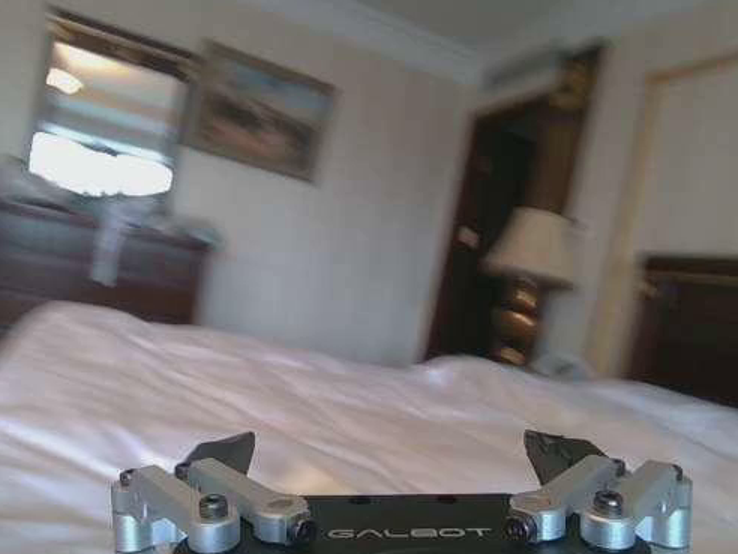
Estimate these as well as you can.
Of the spot at (320,331) and the spot at (191,255), the lower depth value goes to the spot at (191,255).
In the real scene, the spot at (464,104) and the spot at (311,273) are separated by 1.56 m, point to point.
Between the spot at (464,104) and the spot at (719,493), the more distant from the lens is the spot at (464,104).
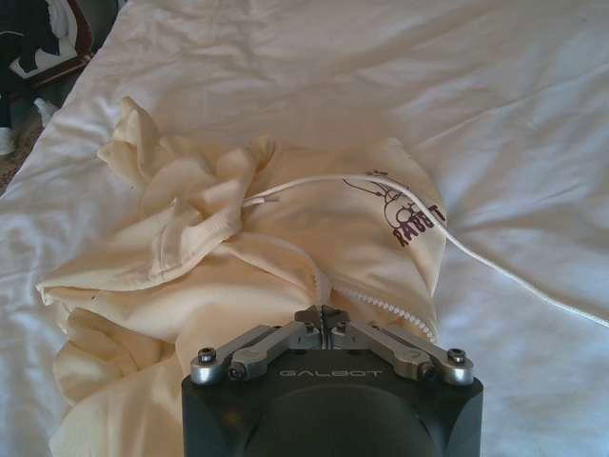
Of the spot at (414,47) and the spot at (495,111), the lower depth value goes to the spot at (495,111).
In the real scene, the spot at (582,238) and the spot at (156,17) are separated by 1.20 m, point to point.
Between the spot at (111,207) and the spot at (524,111), the more distant from the lens is the spot at (111,207).
